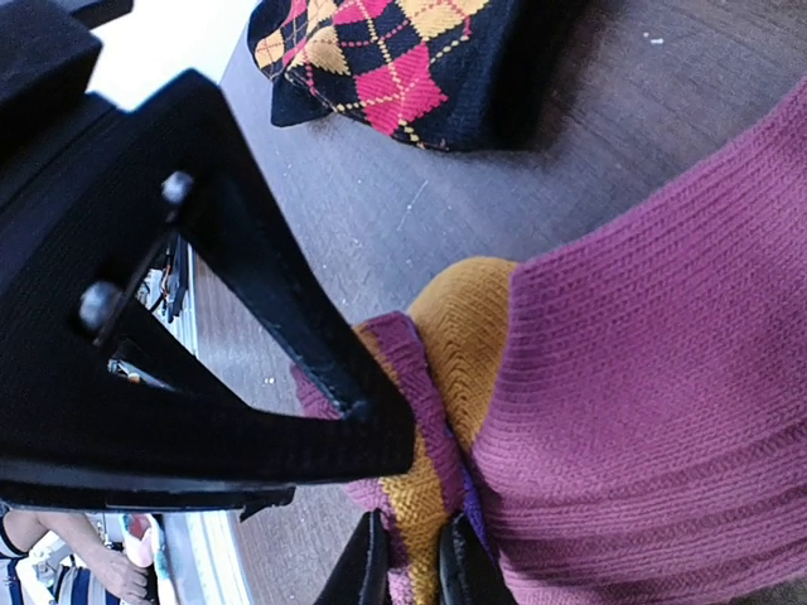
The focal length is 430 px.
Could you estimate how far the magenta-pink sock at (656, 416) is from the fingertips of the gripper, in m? About 0.061 meters.
